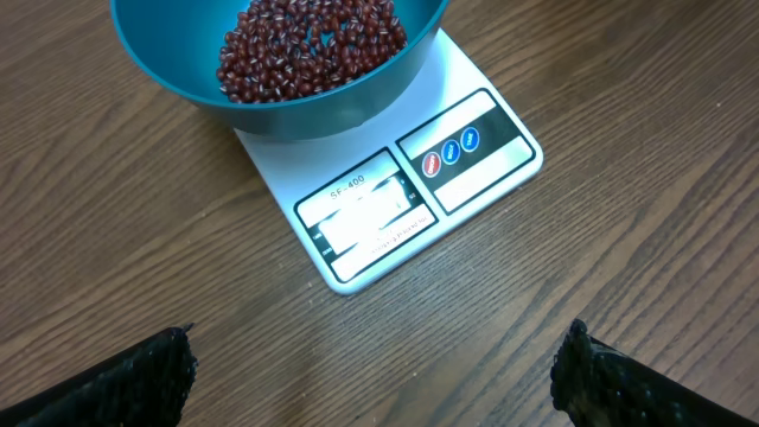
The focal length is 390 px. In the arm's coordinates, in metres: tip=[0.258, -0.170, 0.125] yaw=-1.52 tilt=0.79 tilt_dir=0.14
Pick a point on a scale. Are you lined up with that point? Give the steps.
Scale: at (377, 185)
Where the gripper would land if it went straight down: (398, 349)
Error right in the image ≈ -0.011 m
Error up in the image ≈ 0.093 m
Image right, in the arm's axes = (cos(yaw), sin(yaw)) = (cos(-1.52), sin(-1.52)) = (0.051, -0.999)
Image up, in the arm's axes = (-sin(yaw), cos(yaw)) = (0.999, 0.051)
Move = error right × image right + error up × image up = -0.011 × (0.051, -0.999) + 0.093 × (0.999, 0.051) = (0.092, 0.016) m
New position = tip + move = (0.258, -0.170) + (0.092, 0.016) = (0.350, -0.154) m
Distance to move = √(0.092² + 0.016²) = 0.093 m
Lined up (within 0.02 m)? 0.093 ≥ 0.02, so no
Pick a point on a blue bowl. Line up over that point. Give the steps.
Blue bowl: at (172, 30)
Where the gripper would land if it went straight down: (398, 349)
Error right in the image ≈ -0.122 m
Error up in the image ≈ 0.166 m
Image right, in the arm's axes = (cos(yaw), sin(yaw)) = (cos(-1.52), sin(-1.52)) = (0.051, -0.999)
Image up, in the arm's axes = (-sin(yaw), cos(yaw)) = (0.999, 0.051)
Move = error right × image right + error up × image up = -0.122 × (0.051, -0.999) + 0.166 × (0.999, 0.051) = (0.160, 0.130) m
New position = tip + move = (0.258, -0.170) + (0.160, 0.130) = (0.418, -0.040) m
Distance to move = √(0.160² + 0.130²) = 0.206 m
Lined up before the move (within 0.02 m)? 0.206 ≥ 0.02, so no
